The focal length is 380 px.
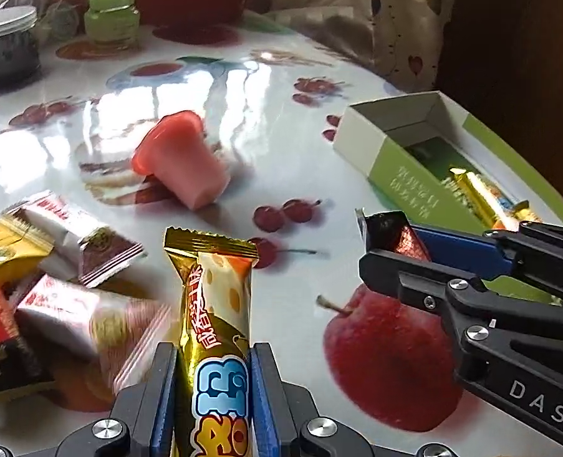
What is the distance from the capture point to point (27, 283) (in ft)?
0.445

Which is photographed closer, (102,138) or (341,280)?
(341,280)

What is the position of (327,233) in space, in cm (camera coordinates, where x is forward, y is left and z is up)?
(21.5, -2.6, -0.3)

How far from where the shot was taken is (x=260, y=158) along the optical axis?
0.247m

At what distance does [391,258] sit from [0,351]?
0.502 feet

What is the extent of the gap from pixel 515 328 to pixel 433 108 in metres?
0.288

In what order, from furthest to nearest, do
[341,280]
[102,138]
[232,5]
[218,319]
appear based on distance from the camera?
1. [232,5]
2. [102,138]
3. [341,280]
4. [218,319]

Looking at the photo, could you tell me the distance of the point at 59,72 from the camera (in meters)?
0.283

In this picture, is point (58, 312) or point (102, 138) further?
point (102, 138)

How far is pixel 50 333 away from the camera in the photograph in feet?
0.407

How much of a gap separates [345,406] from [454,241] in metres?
0.087

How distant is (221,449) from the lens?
0.086 meters

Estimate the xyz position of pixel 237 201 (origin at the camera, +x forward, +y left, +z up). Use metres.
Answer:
(0.214, 0.025, 0.015)

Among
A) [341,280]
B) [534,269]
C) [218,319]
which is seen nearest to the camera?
[218,319]

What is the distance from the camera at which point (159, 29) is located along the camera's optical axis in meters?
0.391

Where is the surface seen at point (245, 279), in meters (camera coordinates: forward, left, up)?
(0.127, 0.012, -0.017)

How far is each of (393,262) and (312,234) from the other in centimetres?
6.9

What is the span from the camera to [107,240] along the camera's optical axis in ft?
0.509

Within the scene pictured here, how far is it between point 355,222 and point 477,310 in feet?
0.399

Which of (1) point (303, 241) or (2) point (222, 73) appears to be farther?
(2) point (222, 73)

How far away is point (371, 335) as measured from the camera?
0.177 meters

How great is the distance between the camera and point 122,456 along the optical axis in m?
0.065

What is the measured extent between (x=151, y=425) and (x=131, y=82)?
0.940ft
